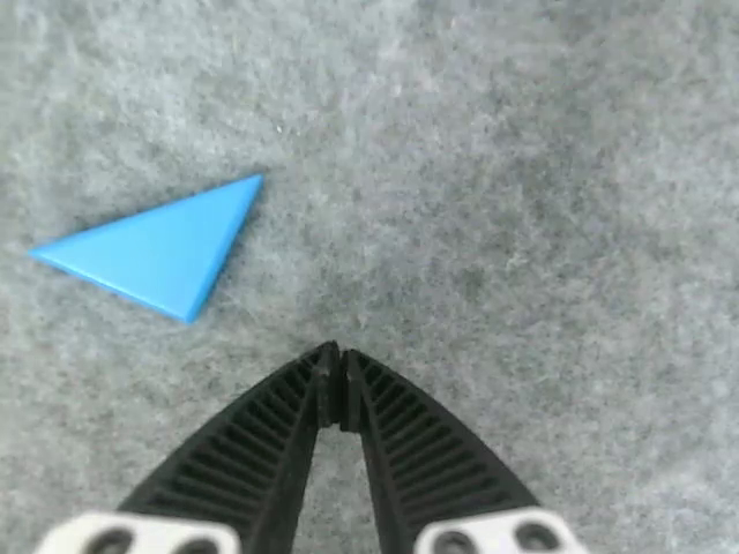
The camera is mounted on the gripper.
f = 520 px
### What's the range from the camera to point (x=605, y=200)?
Around 0.123 meters.

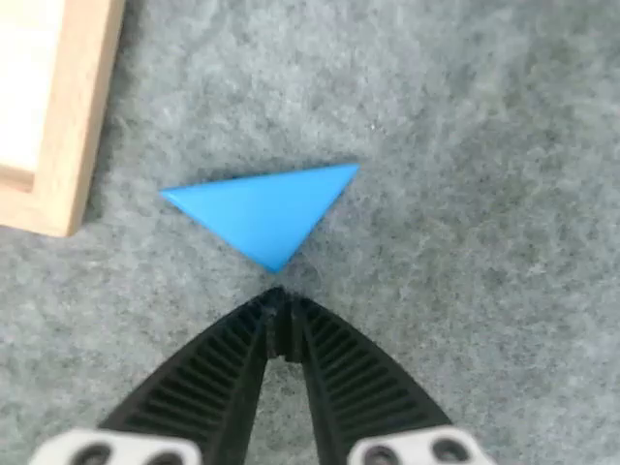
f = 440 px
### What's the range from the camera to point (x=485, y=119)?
Around 0.116 meters.

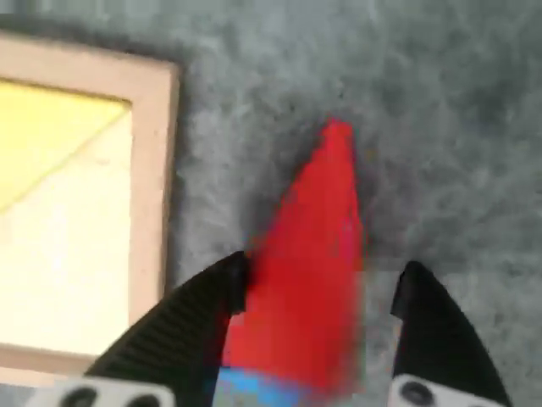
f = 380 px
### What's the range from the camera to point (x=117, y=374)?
Around 0.078 meters.

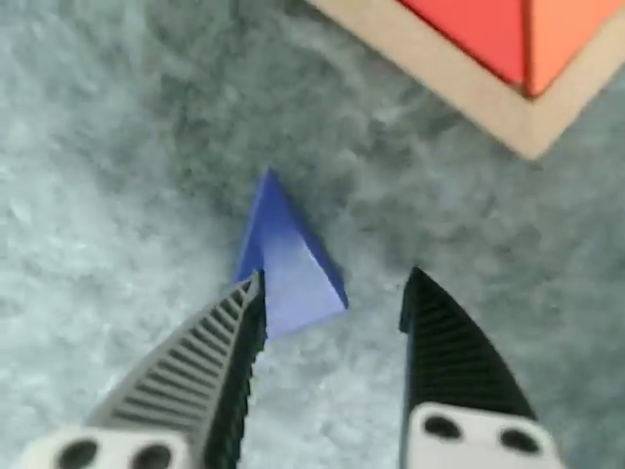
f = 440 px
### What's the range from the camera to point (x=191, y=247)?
Around 0.125 meters.

